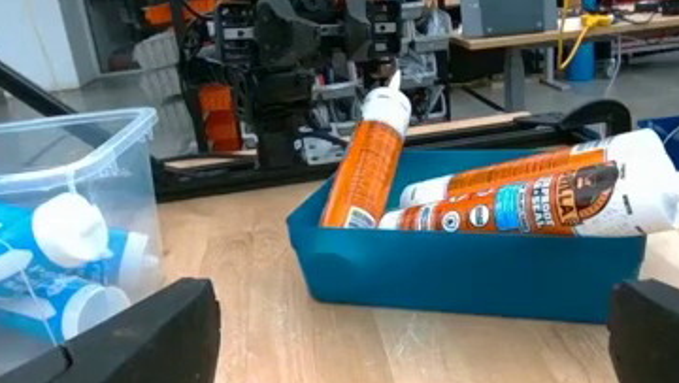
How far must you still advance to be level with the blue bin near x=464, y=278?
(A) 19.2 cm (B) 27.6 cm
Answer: B
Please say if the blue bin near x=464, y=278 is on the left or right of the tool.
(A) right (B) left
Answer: A
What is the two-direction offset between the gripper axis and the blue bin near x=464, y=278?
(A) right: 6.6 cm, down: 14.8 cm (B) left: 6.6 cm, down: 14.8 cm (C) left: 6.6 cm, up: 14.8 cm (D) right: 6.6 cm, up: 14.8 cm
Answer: A
